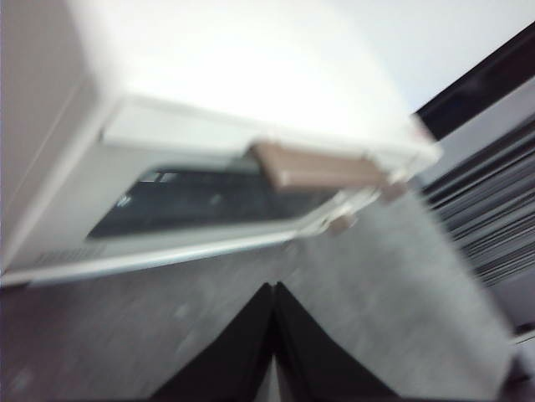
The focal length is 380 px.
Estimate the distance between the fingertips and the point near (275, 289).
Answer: 1.0 cm
